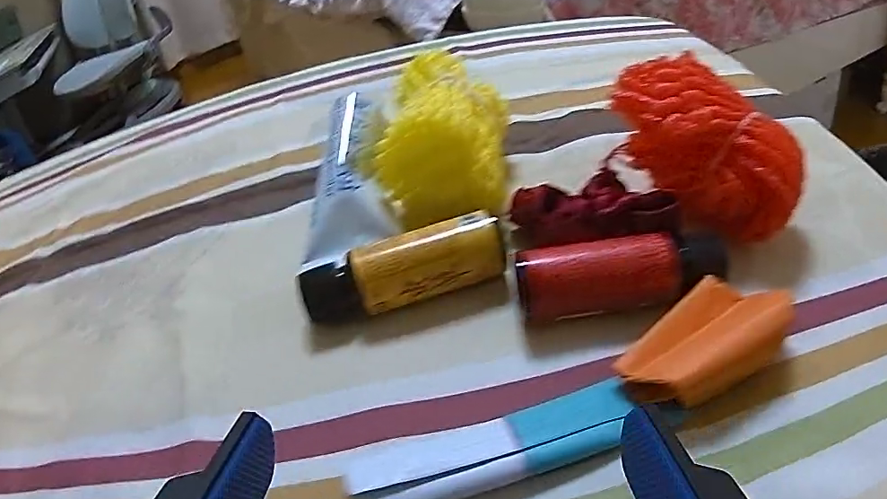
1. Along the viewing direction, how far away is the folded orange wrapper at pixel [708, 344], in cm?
13.8 cm
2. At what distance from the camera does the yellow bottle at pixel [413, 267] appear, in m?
0.179 m
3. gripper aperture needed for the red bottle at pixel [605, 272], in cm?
2.3 cm
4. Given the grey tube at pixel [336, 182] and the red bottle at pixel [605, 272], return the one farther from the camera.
the grey tube
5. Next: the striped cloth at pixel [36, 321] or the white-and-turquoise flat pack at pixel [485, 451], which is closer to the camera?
the white-and-turquoise flat pack
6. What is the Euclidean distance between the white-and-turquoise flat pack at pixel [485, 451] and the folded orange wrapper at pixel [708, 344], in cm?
6.7 cm
